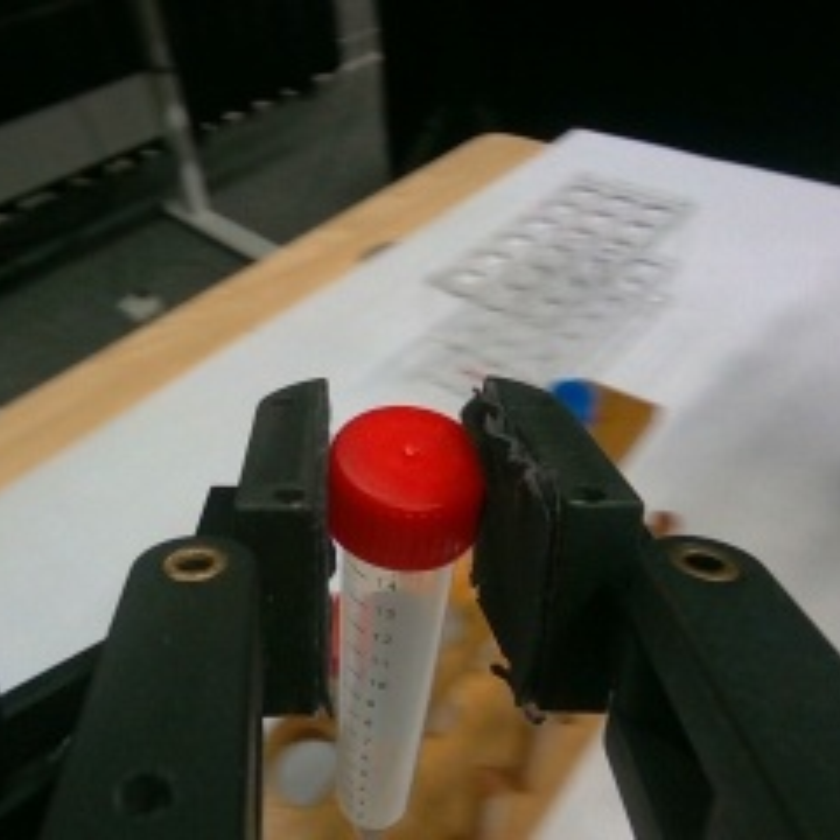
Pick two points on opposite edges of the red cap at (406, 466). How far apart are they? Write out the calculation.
Actual size ~ 2.1 cm
Edge pixels: (406, 407), (406, 568)
Size in pixels = 568 - 407 = 161 px
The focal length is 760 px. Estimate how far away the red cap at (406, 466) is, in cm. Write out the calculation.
Depth = focal length * actual size / size in pixels = 760 * 2.1 / 161 = 9.9 cm
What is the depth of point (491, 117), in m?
1.546
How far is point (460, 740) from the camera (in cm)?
28.5
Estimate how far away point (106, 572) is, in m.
0.385
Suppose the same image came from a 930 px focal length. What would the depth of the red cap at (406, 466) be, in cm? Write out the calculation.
Depth = focal length * actual size / size in pixels = 930 * 2.1 / 161 = 12.1 cm
